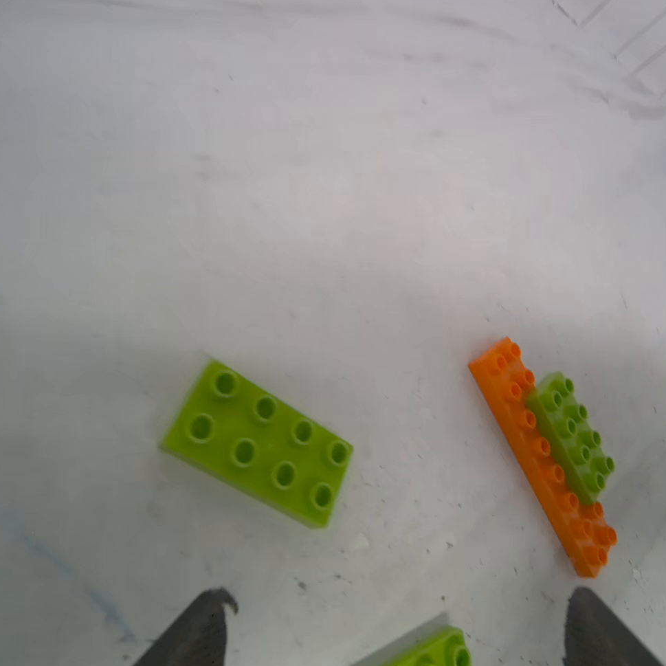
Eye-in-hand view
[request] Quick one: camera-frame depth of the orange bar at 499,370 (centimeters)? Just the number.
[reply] 24.4
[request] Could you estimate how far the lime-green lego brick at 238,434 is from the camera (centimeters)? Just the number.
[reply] 15.6
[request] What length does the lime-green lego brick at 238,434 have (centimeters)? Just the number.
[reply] 6.2
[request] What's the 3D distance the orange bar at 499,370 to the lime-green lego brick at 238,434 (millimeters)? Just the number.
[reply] 143
